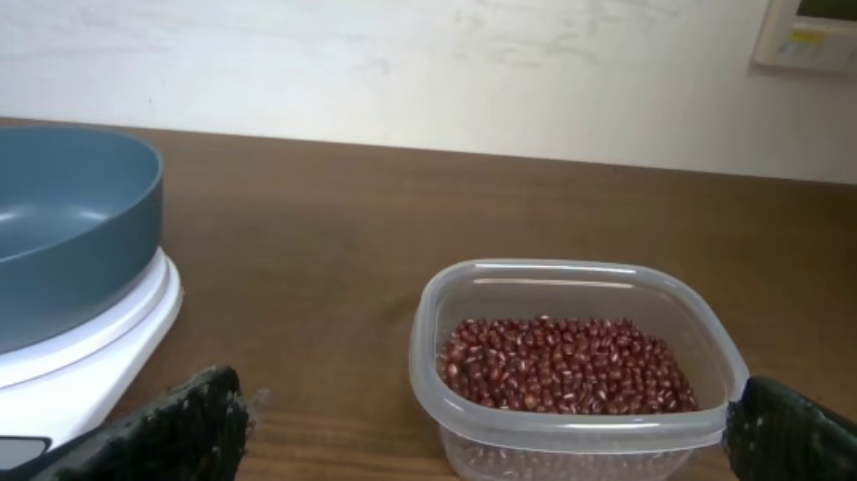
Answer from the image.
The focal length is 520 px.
the scale at <64, 377> left/right of gripper: Left.
lateral correction for the container at <525, 450>: Right 13 mm.
estimated depth of the container at <525, 450>: 231 mm.
end effector approach distance the scale at <64, 377>: 129 mm.
